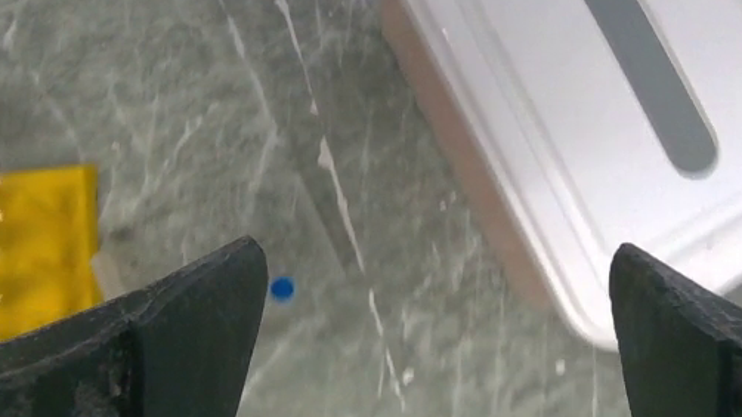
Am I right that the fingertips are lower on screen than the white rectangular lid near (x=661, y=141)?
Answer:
yes
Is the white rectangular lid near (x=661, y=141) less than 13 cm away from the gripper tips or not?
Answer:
no
